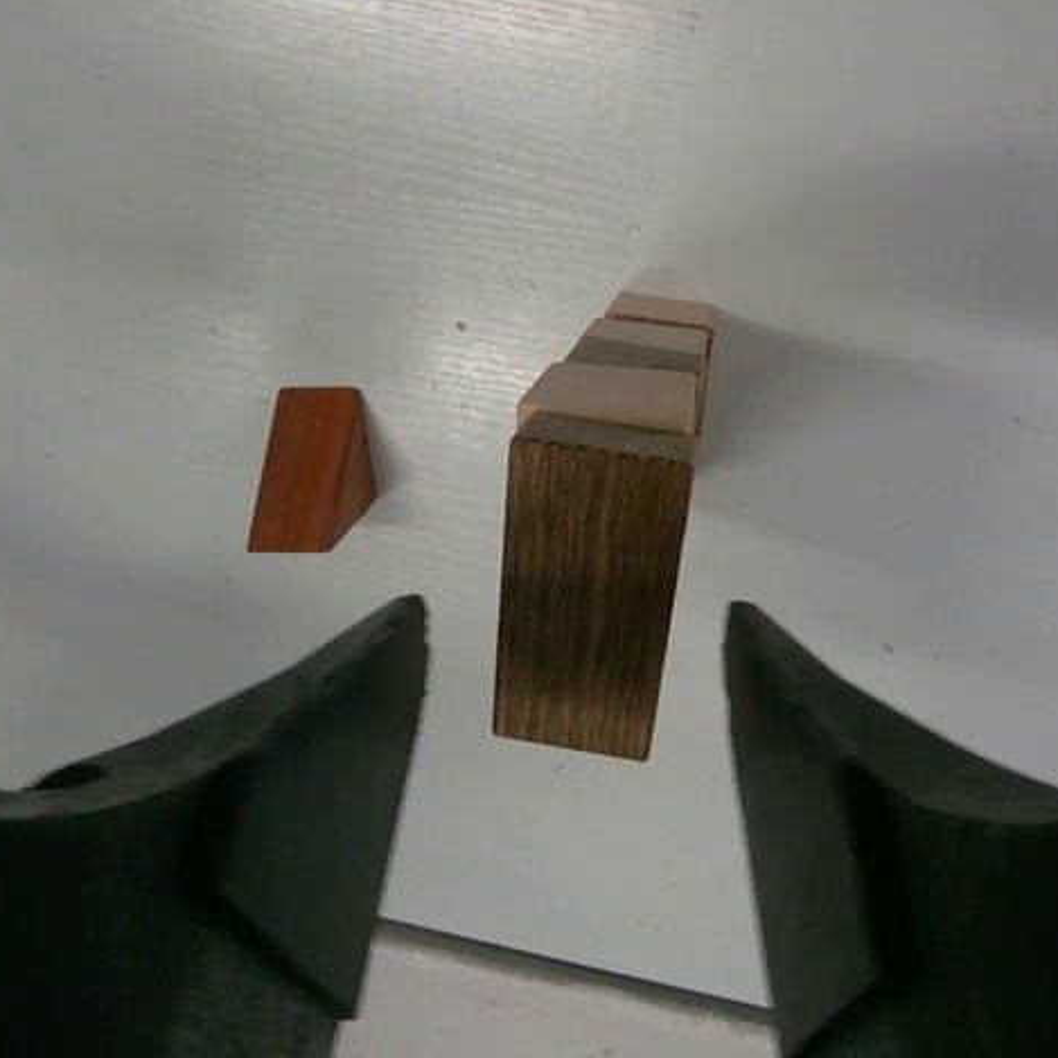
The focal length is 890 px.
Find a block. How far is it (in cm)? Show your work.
Location: (319, 481)
Edge pixels: (262, 470), (371, 470)
Size in pixels = 371 − 262 = 109 px
Real size ≈ 3.5 cm
Depth = focal length × real size / size in pixels = 890 × 3.5 / 109 = 28.6 cm
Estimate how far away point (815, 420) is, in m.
0.284
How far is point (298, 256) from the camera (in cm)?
28.5
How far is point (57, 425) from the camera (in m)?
0.324
